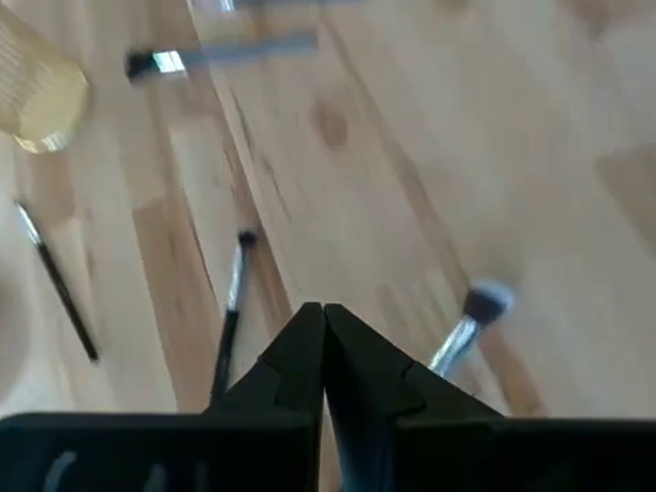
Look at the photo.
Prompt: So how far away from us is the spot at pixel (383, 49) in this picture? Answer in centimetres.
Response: 29.4 cm.

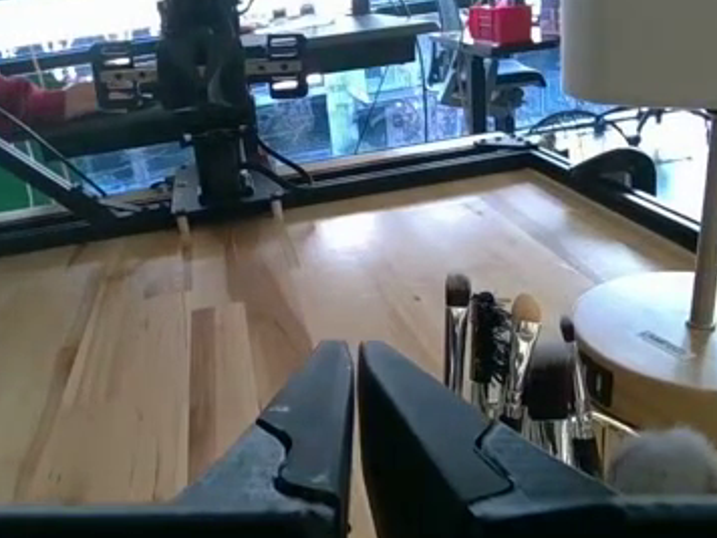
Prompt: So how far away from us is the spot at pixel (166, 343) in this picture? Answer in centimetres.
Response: 48.5 cm.

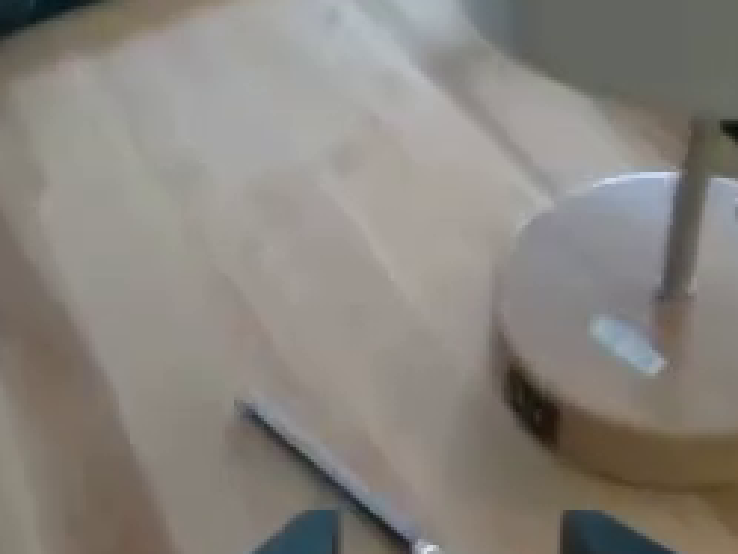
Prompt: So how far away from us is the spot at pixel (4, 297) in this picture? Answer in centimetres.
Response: 46.4 cm.

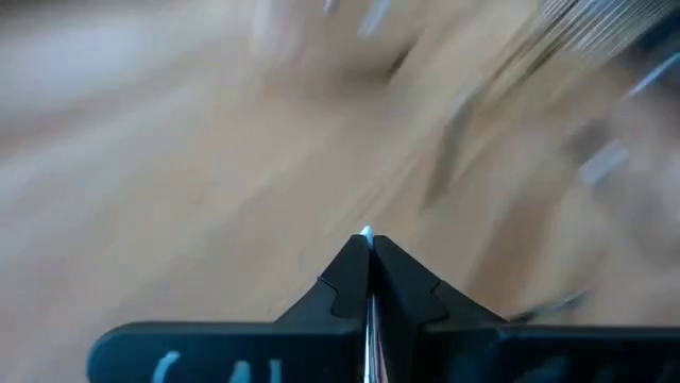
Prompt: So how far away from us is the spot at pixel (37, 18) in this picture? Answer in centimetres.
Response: 20.9 cm.

